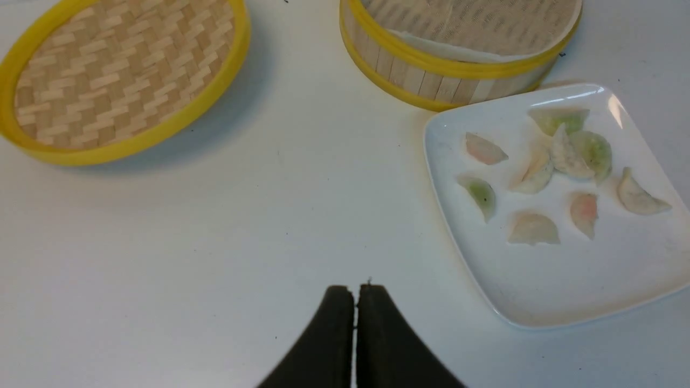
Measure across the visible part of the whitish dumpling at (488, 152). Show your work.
Real size ≈ 4.3 cm
Opposite edges: (465, 141), (503, 160)
Size in pixels = √((503 − 465)² + (160 − 141)²) = 42 px
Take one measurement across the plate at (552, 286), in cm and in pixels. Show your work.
Real size ≈ 24.1 cm
Opposite edges: (529, 93), (596, 317)
Size in pixels = √((596 − 529)² + (317 − 93)²) = 234 px
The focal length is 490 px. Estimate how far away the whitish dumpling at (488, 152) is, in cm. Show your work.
Distance from the camera = focal length × real size ÷ size in pixels = 490 × 4.3 ÷ 42 = 50.2 cm
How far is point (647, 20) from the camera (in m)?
0.62
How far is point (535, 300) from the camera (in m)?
0.45
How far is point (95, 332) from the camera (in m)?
0.41
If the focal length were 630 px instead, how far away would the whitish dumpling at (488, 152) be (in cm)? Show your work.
Distance from the camera = focal length × real size ÷ size in pixels = 630 × 4.3 ÷ 42 = 64.5 cm
